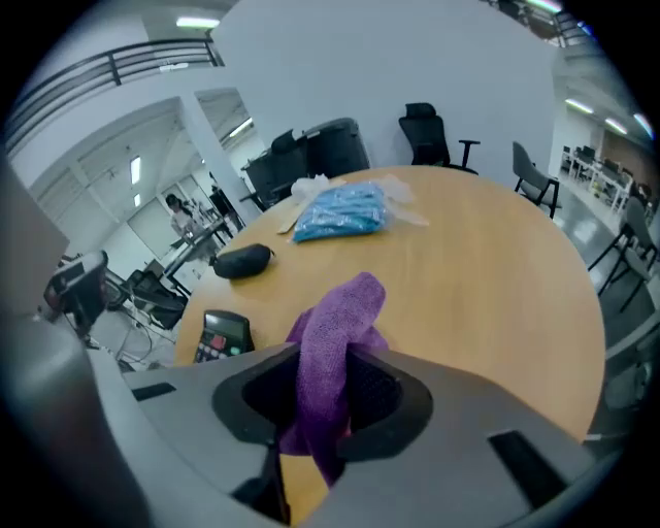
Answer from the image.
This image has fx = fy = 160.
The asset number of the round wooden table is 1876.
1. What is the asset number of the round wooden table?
The table's asset number is 1876.
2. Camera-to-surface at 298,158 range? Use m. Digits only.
1.270
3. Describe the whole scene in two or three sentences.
A gray gripper holds a purple cloth above a light wooden table, which also has a blue bundle in clear plastic, a dark pouch and a small device with a keypad on it. Chairs stand around the table in front of a plain pale wall. Further back, a person and more desks can be seen in an open indoor space.
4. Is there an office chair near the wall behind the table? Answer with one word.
Yes
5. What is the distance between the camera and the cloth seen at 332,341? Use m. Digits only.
0.089
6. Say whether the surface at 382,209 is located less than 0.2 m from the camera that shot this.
no
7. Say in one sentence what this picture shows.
A gripper holds a purple cloth over a round wooden table in an office-like space.
